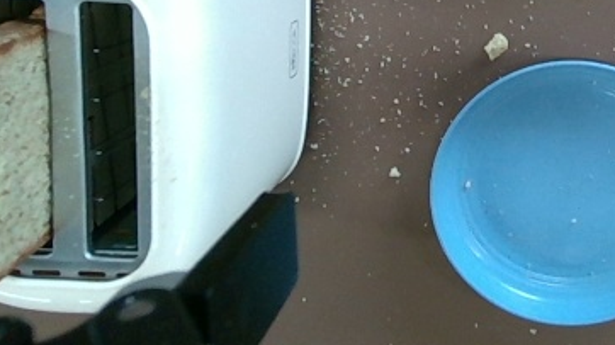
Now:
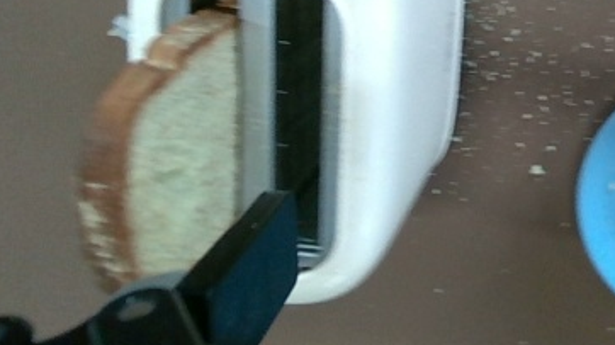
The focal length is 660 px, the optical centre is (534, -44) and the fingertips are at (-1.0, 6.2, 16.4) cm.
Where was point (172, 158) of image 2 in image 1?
out of view
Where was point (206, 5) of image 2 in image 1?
[16, 17]
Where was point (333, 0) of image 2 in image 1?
[138, 7]
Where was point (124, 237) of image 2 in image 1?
out of view
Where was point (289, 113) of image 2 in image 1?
[115, 121]
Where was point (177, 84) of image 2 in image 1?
out of view
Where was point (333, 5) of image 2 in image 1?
[139, 12]
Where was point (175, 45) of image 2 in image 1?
out of view
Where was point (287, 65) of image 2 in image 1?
[109, 74]
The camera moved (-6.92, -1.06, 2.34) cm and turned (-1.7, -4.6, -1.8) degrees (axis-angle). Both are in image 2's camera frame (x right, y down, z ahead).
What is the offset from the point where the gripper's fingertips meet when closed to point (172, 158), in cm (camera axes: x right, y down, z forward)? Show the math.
In image 1: out of view, so can't triangulate
Depth: about 26.3 cm
Right of the camera: about -14.6 cm
Down from the camera: about 8.2 cm
From the fingertips = (right, down, depth) - fingertips = (-14.6, 8.2, 26.3) - (-1.0, 6.2, 16.4) = (-13.6, 2.0, 9.9) cm
Between the fingers? no
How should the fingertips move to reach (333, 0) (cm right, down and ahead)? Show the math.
In image 1: (138, 7)
Lens distortion: small
Without the rotation = (138, 7) rotated by (1.7, 4.6, 1.8) degrees = (206, -26)
Disparity in x = 206 - 333 = -127 px
Pixels from centre = 206 - 534 = -328 px
Depth = (focal length * move right - pixels from centre * move ahead) / disparity = (660 * (-6.92) - (-328) * 2.34) / (-127) = (-4567.2 - (-767.52)) / (-127) = -3799.68 / (-127) = 29.9 cm
Right of the camera = (x - centre x) * depth / focal length = (333 - 534) * 29.9 / 660 = -9.1 cm
Down from the camera = (y - centre y) * depth / focal length = (0 - (-44)) * 29.9 / 660 = 2.0 cm
From the fingertips = (right, down, depth) - fingertips = (-9.1, 2.0, 29.9) - (-1.0, 6.2, 16.4) = (-8.1, -4.2, 13.5) cm
Between the fingers? no
